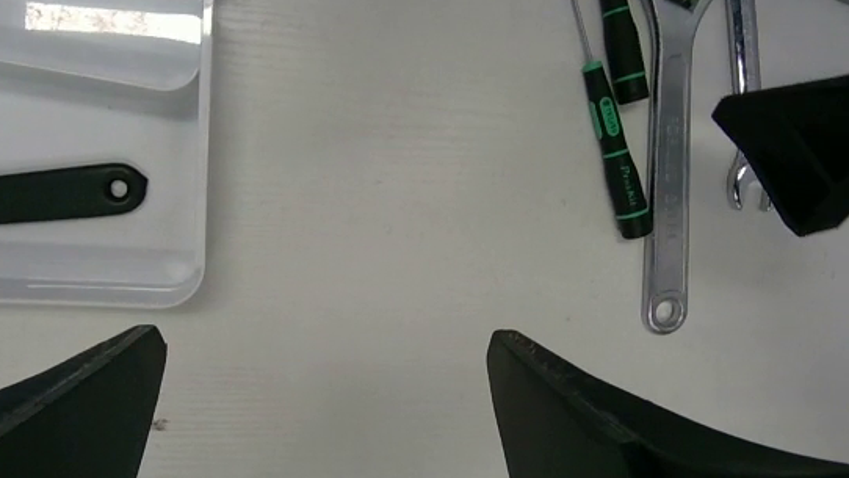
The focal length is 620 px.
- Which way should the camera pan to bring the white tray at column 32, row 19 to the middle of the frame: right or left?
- Left.
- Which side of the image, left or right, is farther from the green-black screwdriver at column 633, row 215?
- Left.
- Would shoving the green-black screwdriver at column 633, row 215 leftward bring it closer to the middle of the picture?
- Yes.
